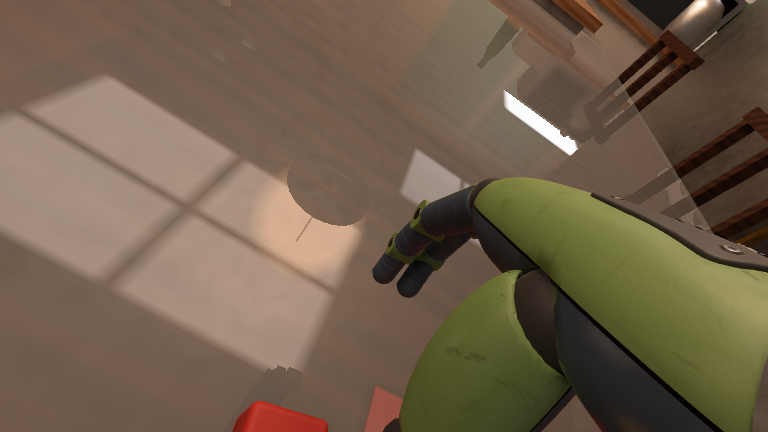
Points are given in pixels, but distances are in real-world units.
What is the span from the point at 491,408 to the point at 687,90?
2.669m

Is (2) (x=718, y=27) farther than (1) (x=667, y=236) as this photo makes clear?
Yes

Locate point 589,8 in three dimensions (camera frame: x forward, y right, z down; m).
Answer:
(2.143, 1.162, -1.173)

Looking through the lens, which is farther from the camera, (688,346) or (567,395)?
(567,395)

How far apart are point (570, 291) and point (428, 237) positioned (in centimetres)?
12.0

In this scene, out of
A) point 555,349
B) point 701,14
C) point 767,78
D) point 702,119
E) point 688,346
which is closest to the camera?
point 688,346

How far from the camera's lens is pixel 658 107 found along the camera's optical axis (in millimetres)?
2195

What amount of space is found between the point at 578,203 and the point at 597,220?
0.010m

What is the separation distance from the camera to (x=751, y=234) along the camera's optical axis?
137.8 centimetres

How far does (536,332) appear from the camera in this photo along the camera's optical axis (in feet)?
0.241

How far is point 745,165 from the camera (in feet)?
3.981

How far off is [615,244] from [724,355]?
0.080 feet

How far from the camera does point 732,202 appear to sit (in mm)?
1509

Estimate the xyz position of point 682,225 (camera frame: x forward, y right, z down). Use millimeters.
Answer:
(71, 56, 2)

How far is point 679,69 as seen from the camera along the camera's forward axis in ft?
5.718

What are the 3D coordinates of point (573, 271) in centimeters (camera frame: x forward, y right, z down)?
(6.9, 3.5, 1.0)

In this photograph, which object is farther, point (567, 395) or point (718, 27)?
point (718, 27)

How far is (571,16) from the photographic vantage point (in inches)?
80.30

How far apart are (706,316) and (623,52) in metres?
3.012

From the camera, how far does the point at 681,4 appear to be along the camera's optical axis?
2278 millimetres

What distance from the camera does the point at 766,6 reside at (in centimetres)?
189.2

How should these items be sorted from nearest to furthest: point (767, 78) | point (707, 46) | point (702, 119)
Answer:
point (767, 78)
point (702, 119)
point (707, 46)
